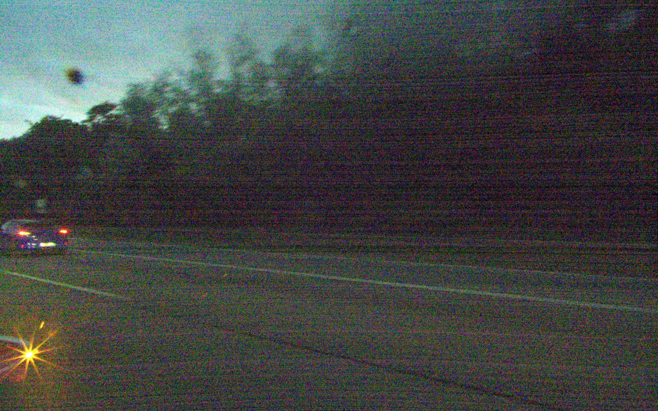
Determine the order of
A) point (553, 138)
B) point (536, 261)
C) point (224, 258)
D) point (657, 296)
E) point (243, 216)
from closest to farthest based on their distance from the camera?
point (657, 296), point (536, 261), point (224, 258), point (553, 138), point (243, 216)

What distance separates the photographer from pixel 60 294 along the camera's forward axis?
659cm

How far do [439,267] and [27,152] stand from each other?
8059cm

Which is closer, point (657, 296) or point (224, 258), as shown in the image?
point (657, 296)

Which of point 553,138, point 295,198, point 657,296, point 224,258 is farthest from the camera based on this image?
point 295,198

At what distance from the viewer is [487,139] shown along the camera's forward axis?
20.1 meters

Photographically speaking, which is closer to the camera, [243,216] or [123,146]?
[243,216]

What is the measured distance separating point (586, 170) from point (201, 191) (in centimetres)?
2860

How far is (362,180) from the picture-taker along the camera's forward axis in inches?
895

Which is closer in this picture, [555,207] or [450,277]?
[450,277]

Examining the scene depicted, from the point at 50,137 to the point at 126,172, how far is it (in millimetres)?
28236

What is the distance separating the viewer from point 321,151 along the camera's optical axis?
81.6 ft

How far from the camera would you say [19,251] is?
12.9 m

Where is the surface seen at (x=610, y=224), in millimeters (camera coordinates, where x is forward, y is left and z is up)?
(15766, -13172, -587)

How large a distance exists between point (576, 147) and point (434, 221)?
8028mm

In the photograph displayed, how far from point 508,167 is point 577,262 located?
10.6m

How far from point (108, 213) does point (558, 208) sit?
45975 mm

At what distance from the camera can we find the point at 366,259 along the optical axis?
12.0 m

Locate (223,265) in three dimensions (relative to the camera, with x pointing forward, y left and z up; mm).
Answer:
(10563, 3312, -1615)

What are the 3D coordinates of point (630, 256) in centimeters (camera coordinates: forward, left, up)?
(903, -809, -114)

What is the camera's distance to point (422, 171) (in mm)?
25959

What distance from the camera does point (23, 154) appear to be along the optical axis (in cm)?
6165

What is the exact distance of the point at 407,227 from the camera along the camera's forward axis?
20.5 meters
